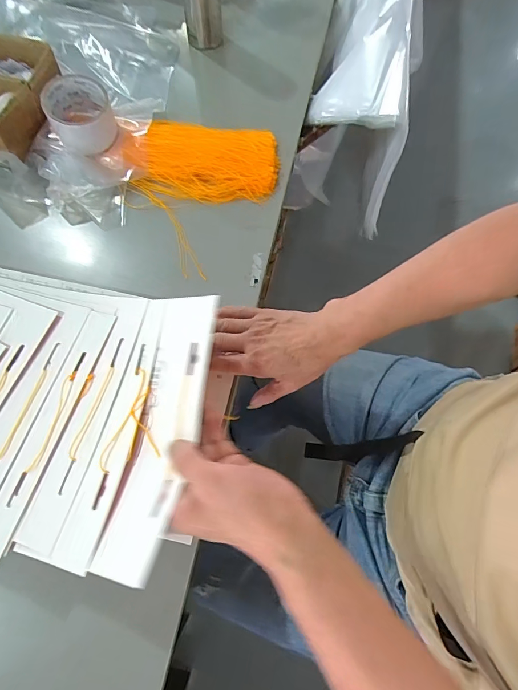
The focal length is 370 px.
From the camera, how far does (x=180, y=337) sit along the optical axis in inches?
13.31

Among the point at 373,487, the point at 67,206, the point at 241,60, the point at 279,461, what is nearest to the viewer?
the point at 373,487

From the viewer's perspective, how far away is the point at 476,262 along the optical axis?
13.24 inches

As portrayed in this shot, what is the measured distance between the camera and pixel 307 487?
1074 mm

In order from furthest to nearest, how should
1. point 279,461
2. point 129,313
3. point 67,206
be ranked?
1. point 279,461
2. point 67,206
3. point 129,313

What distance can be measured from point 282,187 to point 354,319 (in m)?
0.278

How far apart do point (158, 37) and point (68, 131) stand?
32.5 centimetres

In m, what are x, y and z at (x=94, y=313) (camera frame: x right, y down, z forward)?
(-0.170, -0.033, 0.380)

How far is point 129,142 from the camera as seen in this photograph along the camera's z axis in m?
0.521

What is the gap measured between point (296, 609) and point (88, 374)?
0.265 metres

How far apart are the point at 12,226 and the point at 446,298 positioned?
55.3 cm

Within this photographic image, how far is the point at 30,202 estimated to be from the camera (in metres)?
0.517

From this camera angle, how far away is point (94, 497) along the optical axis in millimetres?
304

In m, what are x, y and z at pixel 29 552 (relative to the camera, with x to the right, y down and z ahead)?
(-0.188, 0.170, 0.301)

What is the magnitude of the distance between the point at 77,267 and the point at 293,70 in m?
0.486

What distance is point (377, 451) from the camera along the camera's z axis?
0.471 m

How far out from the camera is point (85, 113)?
0.542 metres

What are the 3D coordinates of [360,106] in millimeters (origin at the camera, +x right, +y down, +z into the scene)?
(146, -345, 530)

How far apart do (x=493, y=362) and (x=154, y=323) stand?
1.400m

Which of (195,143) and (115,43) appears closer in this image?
(195,143)

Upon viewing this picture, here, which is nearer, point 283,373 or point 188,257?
point 283,373

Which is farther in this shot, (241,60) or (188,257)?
(241,60)

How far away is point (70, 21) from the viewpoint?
2.146ft
